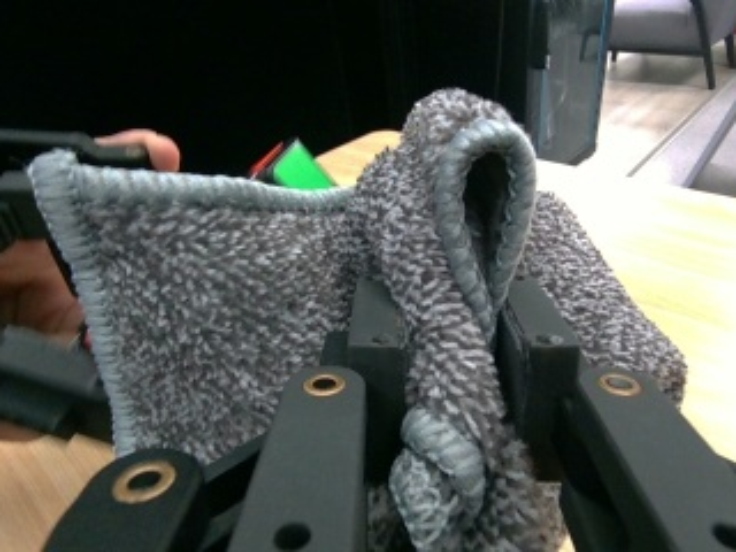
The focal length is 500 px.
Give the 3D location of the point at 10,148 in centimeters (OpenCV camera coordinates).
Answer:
(-11.4, -4.1, 16.6)

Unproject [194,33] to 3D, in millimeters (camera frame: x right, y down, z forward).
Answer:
(-347, -489, 1025)

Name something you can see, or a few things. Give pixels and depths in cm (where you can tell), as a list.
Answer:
- grey fluffy cloth [295,311]: 10.8 cm
- cube [297,169]

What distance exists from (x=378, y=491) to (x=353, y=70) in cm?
143.9

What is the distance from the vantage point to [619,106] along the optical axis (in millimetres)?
2392

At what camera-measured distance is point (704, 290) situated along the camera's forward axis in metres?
0.333

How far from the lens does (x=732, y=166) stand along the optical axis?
5.278ft

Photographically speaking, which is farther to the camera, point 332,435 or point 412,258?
point 412,258

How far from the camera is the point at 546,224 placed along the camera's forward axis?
0.401 feet

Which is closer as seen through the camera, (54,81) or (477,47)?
(54,81)

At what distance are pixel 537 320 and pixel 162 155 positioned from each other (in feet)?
0.512

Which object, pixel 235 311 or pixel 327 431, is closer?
pixel 327 431

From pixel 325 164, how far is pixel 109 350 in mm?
543

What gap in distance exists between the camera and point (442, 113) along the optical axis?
0.091 metres

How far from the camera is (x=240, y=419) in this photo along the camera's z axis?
4.05 inches

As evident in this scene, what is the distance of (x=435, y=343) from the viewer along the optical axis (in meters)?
0.081

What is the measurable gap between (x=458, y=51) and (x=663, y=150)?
1106 mm

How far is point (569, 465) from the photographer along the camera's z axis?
7.2 cm
